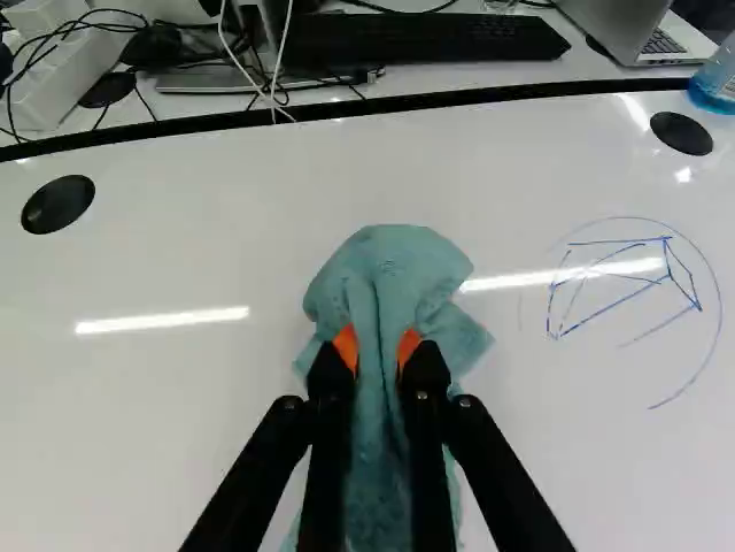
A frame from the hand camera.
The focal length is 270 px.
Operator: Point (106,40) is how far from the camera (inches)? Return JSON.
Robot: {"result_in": 15.8}
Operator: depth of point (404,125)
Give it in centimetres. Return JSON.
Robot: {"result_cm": 37.6}
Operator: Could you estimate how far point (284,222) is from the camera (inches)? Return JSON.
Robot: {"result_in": 12.2}
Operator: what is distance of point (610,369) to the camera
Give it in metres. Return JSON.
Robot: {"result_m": 0.245}
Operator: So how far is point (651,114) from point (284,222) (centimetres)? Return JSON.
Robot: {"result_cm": 54.9}
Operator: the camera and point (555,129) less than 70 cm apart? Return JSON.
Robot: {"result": true}
